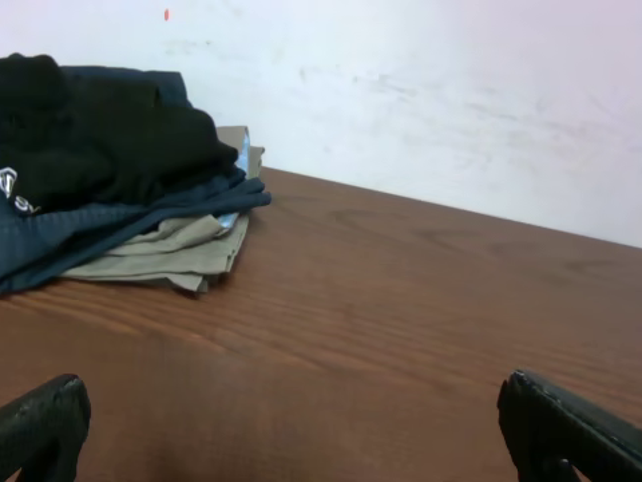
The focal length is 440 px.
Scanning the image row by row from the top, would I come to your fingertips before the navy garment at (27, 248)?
No.
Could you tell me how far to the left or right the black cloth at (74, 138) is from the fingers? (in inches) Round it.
That's 7 in left.
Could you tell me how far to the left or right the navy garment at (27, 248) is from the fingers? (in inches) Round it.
That's 7 in left.
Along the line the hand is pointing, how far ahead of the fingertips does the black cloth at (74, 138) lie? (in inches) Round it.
10 in ahead.
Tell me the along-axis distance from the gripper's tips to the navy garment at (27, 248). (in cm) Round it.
20 cm in the pointing direction.
